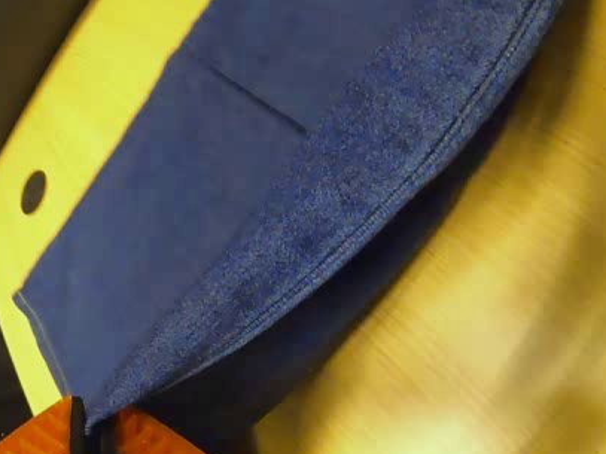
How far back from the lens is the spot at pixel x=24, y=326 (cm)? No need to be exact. 42
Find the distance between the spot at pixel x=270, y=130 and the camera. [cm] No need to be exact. 31
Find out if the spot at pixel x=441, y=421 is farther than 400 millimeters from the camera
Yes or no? No
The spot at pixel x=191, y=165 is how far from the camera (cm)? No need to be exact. 34
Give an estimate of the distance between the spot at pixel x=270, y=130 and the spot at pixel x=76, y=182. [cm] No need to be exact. 24
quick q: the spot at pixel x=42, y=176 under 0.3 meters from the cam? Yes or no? No
